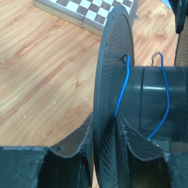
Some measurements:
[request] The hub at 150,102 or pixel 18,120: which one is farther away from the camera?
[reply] pixel 18,120
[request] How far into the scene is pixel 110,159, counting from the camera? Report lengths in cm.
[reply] approximately 13.7 centimetres
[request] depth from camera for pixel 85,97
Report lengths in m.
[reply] approximately 0.434 metres
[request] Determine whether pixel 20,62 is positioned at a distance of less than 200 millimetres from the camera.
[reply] no
